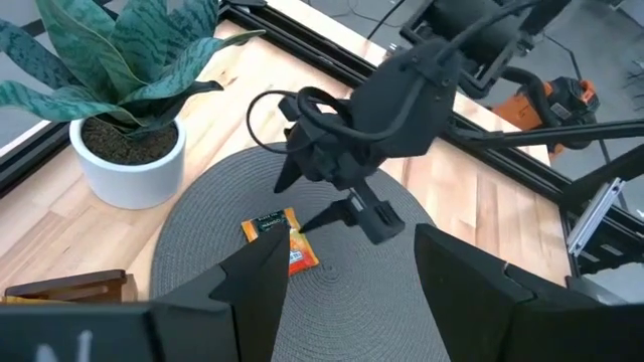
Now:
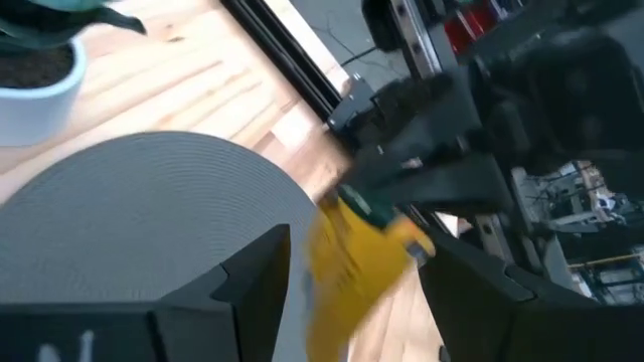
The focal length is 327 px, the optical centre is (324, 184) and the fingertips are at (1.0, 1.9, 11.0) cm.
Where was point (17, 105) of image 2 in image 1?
[154, 172]
